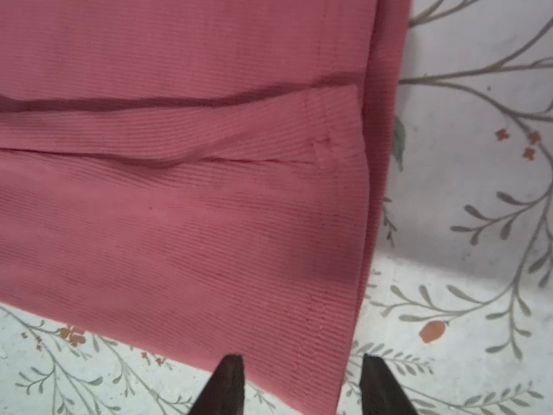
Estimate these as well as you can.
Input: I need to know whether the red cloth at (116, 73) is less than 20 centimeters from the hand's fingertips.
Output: yes
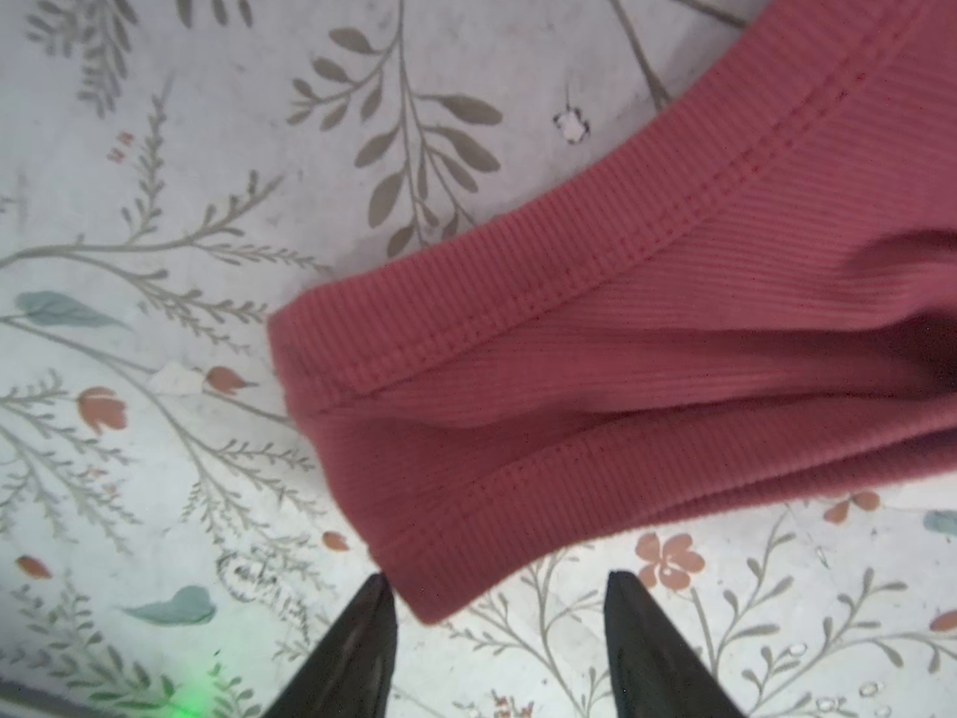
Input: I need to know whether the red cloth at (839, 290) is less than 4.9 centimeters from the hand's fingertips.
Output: no
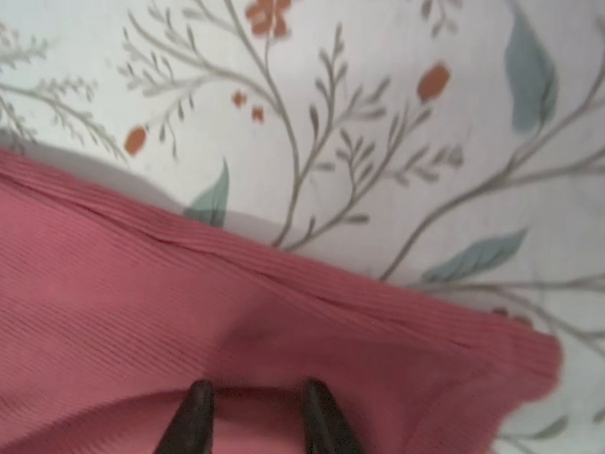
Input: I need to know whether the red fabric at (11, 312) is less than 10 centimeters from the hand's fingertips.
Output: yes
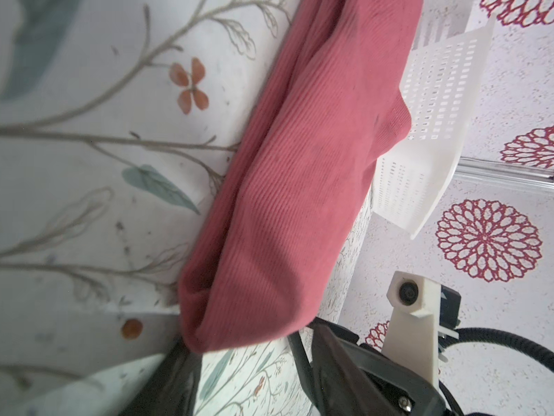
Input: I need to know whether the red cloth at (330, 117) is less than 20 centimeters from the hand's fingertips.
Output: yes
